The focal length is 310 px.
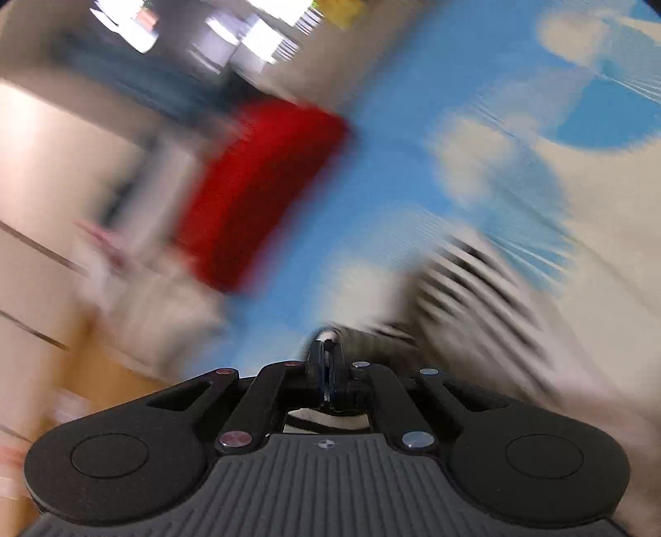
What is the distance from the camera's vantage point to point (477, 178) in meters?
0.321

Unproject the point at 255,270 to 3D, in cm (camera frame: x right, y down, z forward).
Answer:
(-20.7, -2.0, 86.1)

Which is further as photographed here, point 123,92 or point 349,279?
point 123,92

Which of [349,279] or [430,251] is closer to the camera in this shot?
[430,251]

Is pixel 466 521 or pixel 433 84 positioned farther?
pixel 433 84

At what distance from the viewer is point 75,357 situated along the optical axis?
3.016 feet

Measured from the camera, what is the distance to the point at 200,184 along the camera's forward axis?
777mm

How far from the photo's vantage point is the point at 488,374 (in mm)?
225

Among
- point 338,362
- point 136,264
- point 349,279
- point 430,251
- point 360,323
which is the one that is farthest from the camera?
point 136,264

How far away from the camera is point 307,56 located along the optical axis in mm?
989

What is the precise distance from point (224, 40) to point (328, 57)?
1.069m

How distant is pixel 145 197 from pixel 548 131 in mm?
957

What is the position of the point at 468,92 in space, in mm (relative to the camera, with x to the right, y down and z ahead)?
(219, -289, 386)

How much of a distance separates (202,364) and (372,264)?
785mm

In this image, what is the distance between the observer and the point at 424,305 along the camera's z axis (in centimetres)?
31.6

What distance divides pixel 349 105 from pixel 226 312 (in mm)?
721

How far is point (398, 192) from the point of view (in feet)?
1.467

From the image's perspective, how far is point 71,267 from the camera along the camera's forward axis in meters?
1.306

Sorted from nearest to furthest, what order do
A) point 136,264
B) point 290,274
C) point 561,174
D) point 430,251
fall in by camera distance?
point 561,174, point 430,251, point 290,274, point 136,264

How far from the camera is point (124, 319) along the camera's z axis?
93.4cm

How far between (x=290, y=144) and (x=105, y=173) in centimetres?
102.6

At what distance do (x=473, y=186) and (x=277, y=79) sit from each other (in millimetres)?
1009

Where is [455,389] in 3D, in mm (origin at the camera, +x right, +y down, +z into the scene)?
(35, 31, 78)
